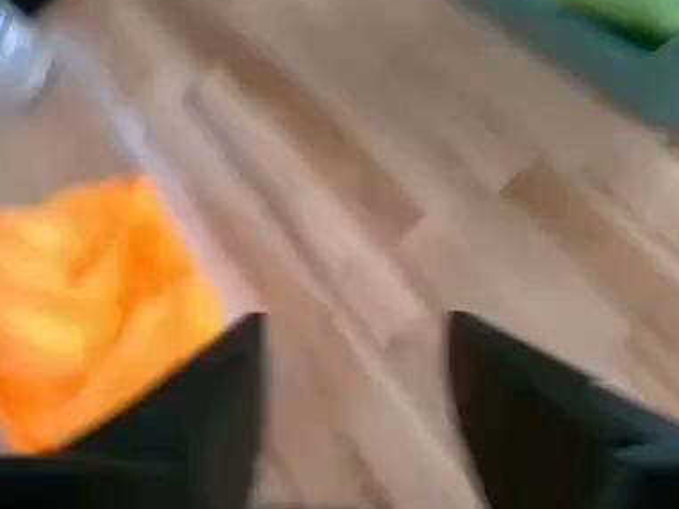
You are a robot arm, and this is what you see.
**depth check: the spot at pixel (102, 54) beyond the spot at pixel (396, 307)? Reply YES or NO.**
YES

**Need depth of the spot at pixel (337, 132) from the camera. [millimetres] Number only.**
438

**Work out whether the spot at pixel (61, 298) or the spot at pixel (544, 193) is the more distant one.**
spot at pixel (544, 193)

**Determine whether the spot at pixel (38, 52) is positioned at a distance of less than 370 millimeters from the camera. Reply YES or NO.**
NO

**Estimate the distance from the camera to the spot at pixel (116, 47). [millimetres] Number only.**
535

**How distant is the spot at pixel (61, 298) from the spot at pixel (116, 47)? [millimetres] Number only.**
331

